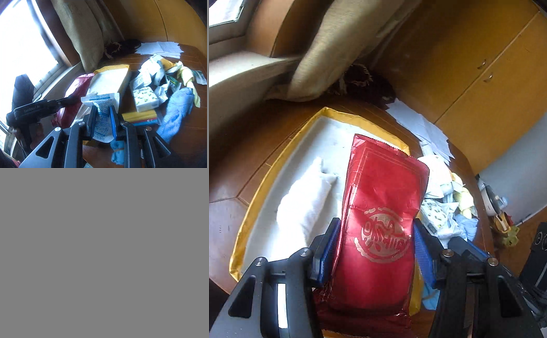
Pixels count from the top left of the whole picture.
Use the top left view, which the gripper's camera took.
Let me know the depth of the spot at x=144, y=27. It's 17.0 in away.
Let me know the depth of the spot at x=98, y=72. It's 15.5 in away.
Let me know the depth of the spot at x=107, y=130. It's 4.1 in away.
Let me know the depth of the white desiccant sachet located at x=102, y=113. It's 4.5 in away.
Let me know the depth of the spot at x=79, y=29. It's 12.4 in away.
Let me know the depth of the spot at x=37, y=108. It's 3.8 in away.
